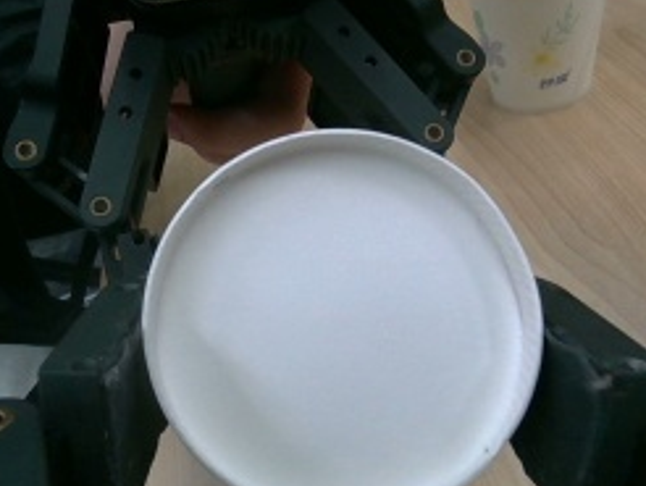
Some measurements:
Operator: Would a 10 centimeters slot accommodate the white paper cup located at 345,327 widthwise?
Robot: Yes
